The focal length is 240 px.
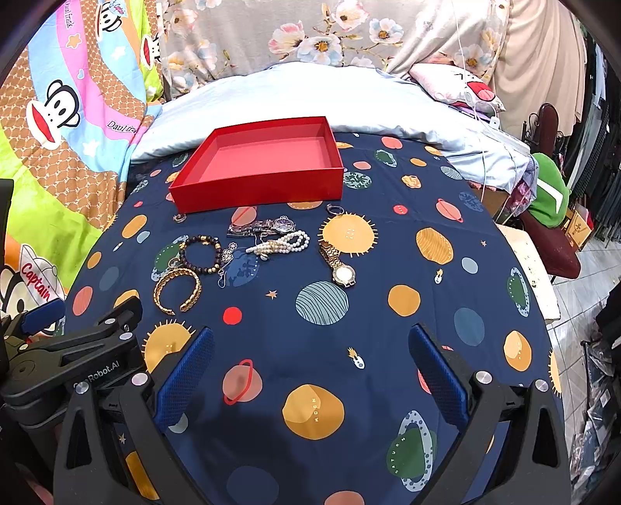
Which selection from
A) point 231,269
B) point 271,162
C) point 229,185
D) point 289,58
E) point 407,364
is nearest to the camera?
point 407,364

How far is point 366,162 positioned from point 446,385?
1.312ft

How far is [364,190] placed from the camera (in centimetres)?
34.0

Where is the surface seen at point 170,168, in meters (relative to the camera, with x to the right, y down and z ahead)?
(-0.312, -0.205, 0.438)

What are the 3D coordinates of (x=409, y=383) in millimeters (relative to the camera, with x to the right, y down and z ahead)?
(82, 103, 173)

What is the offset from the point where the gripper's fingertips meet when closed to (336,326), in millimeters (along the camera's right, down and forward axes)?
(21, 22, 83)

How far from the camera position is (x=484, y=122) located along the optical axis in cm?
67.5

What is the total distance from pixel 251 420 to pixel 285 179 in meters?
0.267

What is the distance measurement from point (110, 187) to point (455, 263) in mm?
660

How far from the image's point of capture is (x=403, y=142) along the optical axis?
1.516 ft

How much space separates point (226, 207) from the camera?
32.2 centimetres

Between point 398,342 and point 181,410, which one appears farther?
point 398,342

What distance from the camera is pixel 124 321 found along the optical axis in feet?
0.352

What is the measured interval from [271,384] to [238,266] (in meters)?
0.134

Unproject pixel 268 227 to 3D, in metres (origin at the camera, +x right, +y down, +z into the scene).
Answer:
(-0.052, -0.041, 0.283)

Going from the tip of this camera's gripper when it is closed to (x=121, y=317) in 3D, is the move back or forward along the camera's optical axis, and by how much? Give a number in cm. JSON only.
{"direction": "back", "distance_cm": 1.9}

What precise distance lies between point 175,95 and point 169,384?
4.741ft

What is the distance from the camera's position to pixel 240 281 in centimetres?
24.7

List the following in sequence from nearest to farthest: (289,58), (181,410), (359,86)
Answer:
(181,410) → (359,86) → (289,58)

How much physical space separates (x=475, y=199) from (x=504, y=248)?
11.3cm

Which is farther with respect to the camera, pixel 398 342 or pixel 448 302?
pixel 448 302

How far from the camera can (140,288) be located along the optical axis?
0.791 ft

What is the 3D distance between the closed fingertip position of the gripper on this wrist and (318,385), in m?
0.081

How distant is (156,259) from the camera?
10.61 inches

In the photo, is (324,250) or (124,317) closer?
(124,317)

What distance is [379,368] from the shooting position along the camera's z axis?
0.184 meters

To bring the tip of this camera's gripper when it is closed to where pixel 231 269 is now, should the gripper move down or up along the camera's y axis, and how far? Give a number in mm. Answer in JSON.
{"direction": "up", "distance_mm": 28}
